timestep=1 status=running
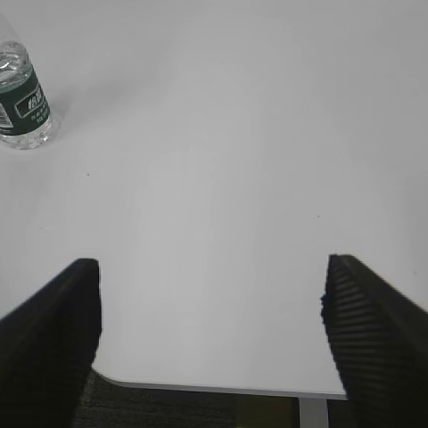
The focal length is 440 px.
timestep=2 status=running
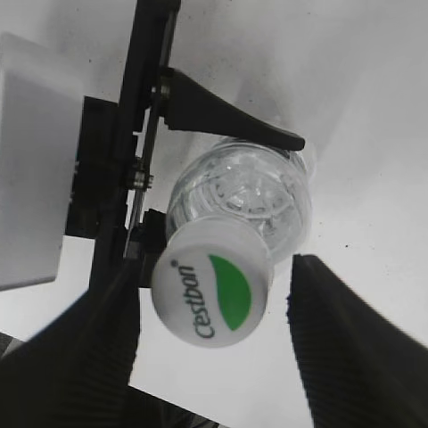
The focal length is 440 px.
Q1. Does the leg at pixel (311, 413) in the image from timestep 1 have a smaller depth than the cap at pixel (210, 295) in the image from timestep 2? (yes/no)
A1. No.

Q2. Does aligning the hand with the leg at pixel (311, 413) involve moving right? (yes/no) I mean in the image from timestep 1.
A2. Yes.

